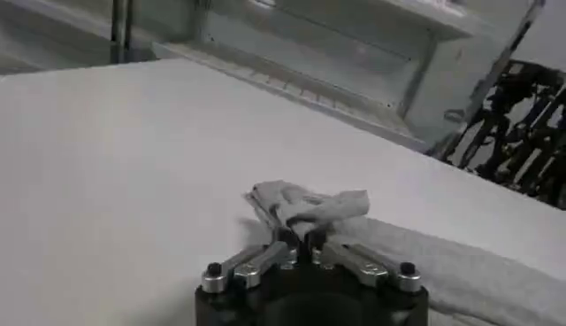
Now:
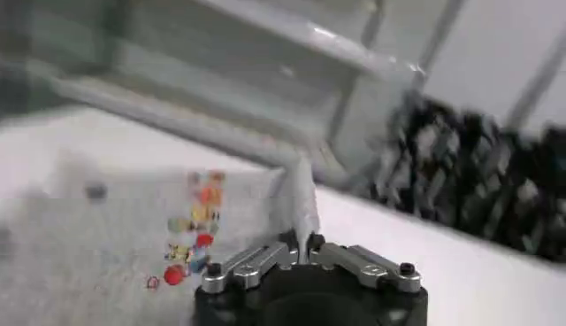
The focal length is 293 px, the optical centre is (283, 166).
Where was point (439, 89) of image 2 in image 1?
[539, 58]
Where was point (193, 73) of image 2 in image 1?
[268, 41]
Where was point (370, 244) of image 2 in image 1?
[451, 195]
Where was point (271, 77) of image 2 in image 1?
[345, 44]
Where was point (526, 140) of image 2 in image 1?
out of view
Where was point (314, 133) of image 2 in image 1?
[386, 103]
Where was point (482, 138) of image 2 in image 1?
out of view
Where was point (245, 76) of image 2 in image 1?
[319, 43]
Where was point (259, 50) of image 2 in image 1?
[335, 15]
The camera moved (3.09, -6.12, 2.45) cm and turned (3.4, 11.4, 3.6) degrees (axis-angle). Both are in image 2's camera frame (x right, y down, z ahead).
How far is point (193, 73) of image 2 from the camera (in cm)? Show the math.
Match in image 1: (268, 41)
Lens distortion: small
Without the rotation = (268, 41) rotated by (-3.4, -11.4, -3.6) degrees = (202, 60)
Parallax in y = 60 − 73 = -13 px
Pixels from centre = 60 − 166 = -106 px
Depth = (focal length × move down − pixels from centre × move ahead) / parallax = (293 × (-6.12) − (-106) × 2.45) / (-13) = (-1793.16 − (-259.7)) / (-13) = -1533.46 / (-13) = 118.0 cm
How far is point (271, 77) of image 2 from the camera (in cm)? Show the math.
Match in image 1: (345, 44)
Lens distortion: small
Without the rotation = (345, 44) rotated by (-3.4, -11.4, -3.6) degrees = (278, 64)
Parallax in y = 64 − 77 = -13 px
Pixels from centre = 64 − 166 = -102 px
Depth = (focal length × move down − pixels from centre × move ahead) / parallax = (293 × (-6.12) − (-102) × 2.45) / (-13) = (-1793.16 − (-249.9)) / (-13) = -1543.26 / (-13) = 118.7 cm
